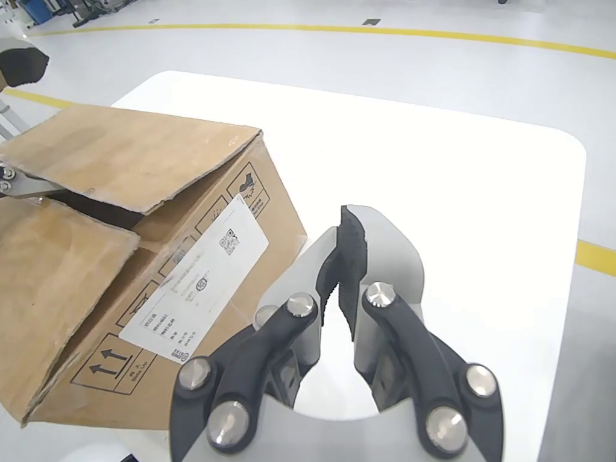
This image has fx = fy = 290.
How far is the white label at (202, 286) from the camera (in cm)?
21.7
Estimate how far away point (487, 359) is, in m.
0.261
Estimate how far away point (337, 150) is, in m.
0.462
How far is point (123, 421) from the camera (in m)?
0.190
